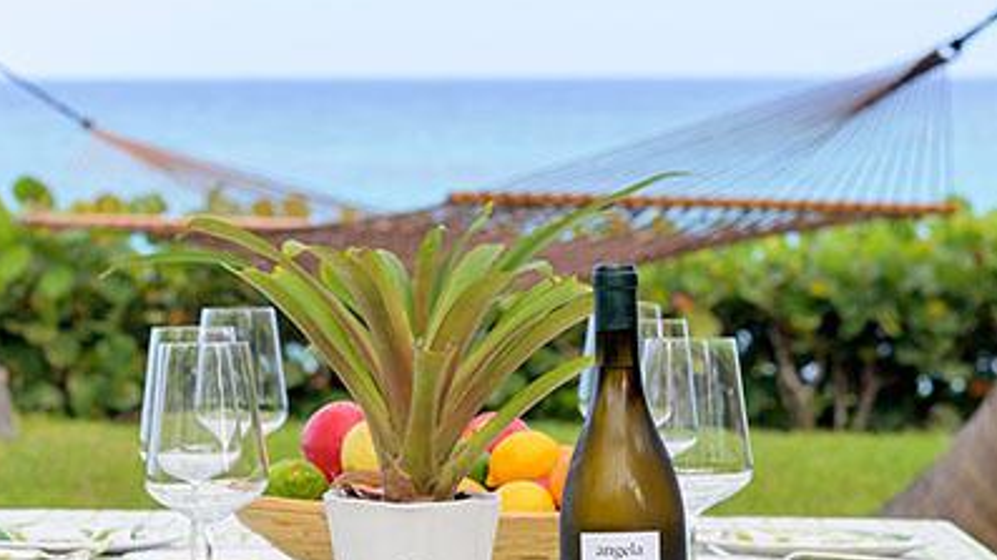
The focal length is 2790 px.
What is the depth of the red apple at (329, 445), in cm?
252.0
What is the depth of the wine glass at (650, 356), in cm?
230.5
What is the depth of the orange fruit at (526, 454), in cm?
249.9
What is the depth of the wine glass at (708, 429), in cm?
224.0
